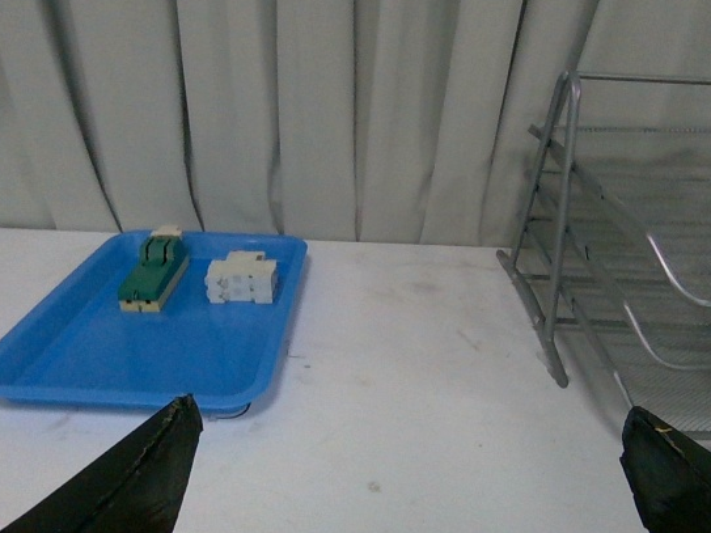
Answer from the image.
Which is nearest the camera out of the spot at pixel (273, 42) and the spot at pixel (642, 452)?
The spot at pixel (642, 452)
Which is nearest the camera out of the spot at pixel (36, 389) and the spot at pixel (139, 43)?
The spot at pixel (36, 389)
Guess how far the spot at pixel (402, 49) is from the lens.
Around 60.6 centimetres
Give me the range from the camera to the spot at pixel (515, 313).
Around 60.1 centimetres
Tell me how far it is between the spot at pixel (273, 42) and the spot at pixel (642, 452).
Around 61.8 centimetres
